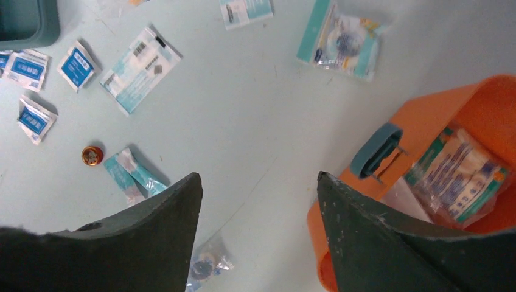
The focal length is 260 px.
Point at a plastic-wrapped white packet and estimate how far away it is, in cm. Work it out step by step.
Position in the image: (36, 120)
Edges: (24, 131), (40, 105)
Size in pixels = sqrt((40 - 24)^2 + (131 - 105)^2) = 31 px
Actual size ≈ 4.1 cm
Distance from the camera = focal length * actual size / size in pixels = 260 * 4.1 / 31 = 34.4 cm
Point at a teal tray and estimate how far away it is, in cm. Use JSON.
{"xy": [29, 16], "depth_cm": 33.2}
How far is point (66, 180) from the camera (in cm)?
34.9
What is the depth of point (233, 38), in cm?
32.2
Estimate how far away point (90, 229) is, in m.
0.071
